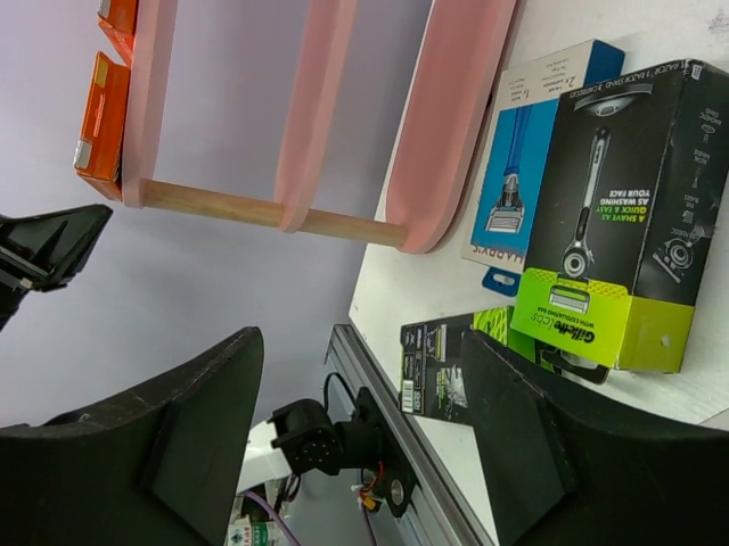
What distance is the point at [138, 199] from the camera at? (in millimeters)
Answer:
441
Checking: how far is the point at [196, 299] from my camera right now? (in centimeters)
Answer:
77.5
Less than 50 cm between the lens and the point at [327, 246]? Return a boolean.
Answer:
false
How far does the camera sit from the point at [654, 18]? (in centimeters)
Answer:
32.9
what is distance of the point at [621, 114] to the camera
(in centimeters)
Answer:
28.3
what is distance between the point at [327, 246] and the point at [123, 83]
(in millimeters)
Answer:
473
